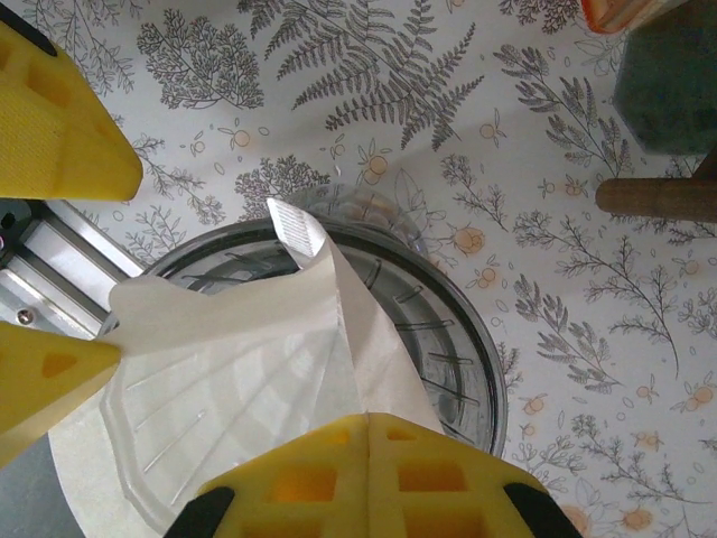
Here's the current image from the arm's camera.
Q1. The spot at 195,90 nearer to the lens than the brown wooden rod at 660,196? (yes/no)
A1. no

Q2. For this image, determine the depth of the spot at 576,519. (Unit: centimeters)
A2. 32.3 cm

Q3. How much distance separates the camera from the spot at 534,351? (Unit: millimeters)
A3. 290 mm

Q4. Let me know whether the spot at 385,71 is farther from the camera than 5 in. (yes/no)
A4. yes

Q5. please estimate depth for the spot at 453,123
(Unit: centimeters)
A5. 25.6 cm

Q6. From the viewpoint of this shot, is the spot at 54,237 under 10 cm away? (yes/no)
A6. no

